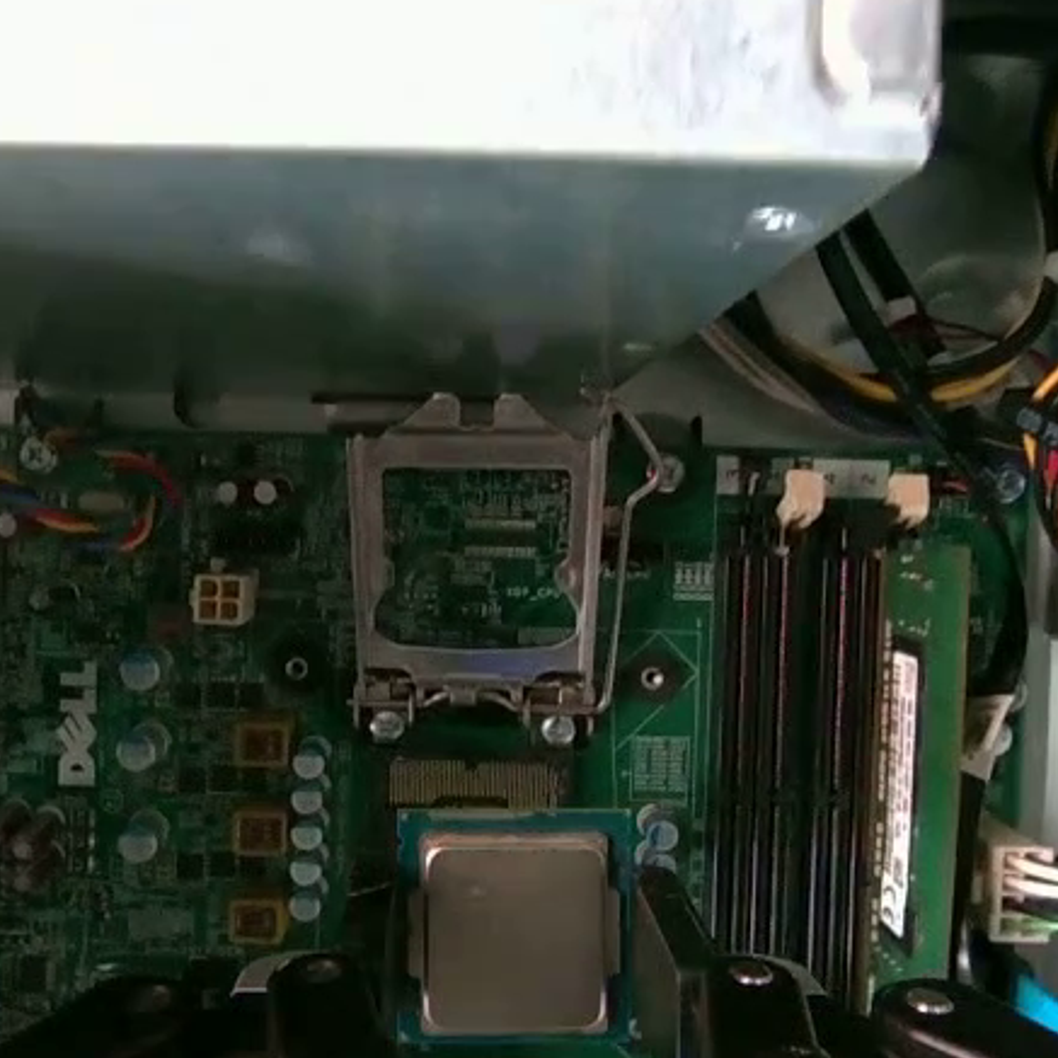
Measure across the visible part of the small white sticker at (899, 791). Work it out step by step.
Real size ≈ 5.4 cm
Edge pixels: (893, 933), (906, 652)
Apparent size = √((906 − 893)² + (933 − 652)²) = 281 px
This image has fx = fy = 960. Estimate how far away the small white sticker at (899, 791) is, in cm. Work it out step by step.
Depth = focal length × real size / apparent size = 960 × 5.4 / 281 = 18.4 cm
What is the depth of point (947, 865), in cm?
16.9
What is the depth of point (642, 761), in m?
0.204
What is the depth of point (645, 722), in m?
0.204
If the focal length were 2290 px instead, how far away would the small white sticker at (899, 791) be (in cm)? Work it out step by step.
Depth = focal length × real size / apparent size = 2290 × 5.4 / 281 = 44.0 cm
